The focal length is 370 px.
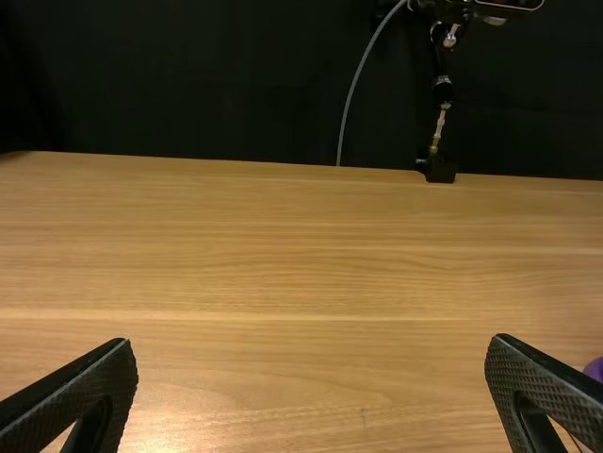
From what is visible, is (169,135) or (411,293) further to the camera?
(169,135)

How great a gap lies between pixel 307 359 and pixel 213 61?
51.3 cm

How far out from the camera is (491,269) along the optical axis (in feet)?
1.291

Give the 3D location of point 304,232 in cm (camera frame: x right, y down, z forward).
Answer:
(0.0, 0.9, 42.8)

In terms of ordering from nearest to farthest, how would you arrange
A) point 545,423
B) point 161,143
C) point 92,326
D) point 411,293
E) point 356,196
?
point 545,423, point 92,326, point 411,293, point 356,196, point 161,143

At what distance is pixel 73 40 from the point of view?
1.872 feet

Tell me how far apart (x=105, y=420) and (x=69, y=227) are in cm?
39.4

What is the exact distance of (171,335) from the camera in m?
0.281

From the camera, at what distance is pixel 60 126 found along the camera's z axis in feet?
2.076

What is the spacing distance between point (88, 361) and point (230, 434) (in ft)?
0.591

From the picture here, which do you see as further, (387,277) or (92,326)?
(387,277)

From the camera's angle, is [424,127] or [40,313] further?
[424,127]

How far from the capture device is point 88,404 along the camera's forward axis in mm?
63

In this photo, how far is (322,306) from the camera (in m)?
0.324

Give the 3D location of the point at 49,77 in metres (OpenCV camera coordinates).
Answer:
(-0.416, -0.239, 0.595)

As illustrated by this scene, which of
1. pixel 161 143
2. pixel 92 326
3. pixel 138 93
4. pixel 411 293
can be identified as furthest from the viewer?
pixel 161 143

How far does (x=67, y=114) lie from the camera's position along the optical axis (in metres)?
0.623

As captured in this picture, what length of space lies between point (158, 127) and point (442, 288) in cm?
53.6

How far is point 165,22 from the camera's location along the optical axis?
0.567m

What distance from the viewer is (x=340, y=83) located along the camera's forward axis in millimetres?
629

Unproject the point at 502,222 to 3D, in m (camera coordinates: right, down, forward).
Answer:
(0.267, -0.003, 0.494)

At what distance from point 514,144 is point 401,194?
1.193 ft

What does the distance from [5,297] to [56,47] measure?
0.459 m
